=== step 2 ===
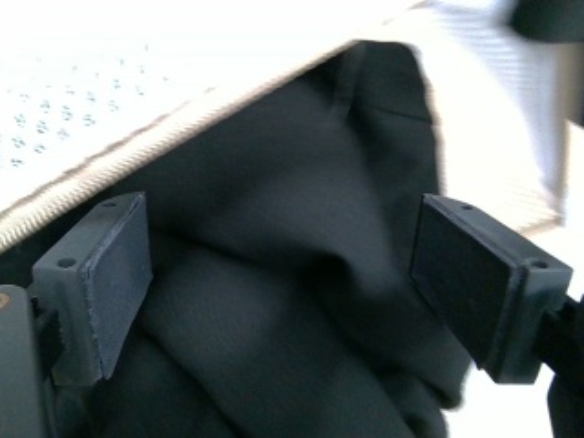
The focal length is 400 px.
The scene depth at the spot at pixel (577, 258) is 29.9 centimetres.
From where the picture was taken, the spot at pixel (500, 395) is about 23.0 centimetres away.
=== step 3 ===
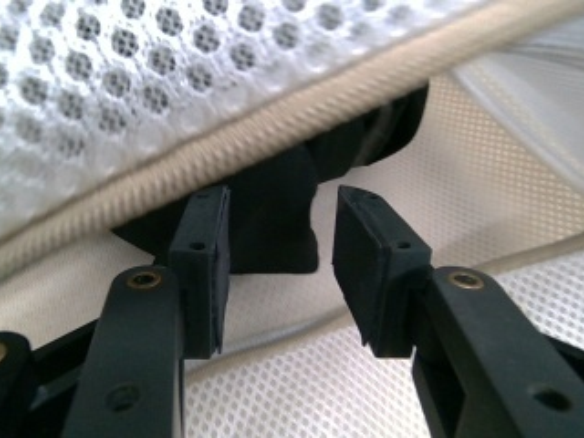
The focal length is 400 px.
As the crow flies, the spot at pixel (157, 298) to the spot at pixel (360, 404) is 12.5 centimetres.
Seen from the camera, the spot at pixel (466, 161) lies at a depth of 26.5 centimetres.
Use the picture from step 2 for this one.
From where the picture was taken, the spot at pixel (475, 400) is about 22.1 centimetres away.
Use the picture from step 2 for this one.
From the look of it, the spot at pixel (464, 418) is 21.5 centimetres from the camera.
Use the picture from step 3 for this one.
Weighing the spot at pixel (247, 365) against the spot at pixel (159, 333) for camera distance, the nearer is the spot at pixel (159, 333).
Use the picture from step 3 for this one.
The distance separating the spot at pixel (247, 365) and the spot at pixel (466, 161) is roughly 19.5 centimetres.
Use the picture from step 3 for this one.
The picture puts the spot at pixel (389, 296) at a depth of 8.2 centimetres.
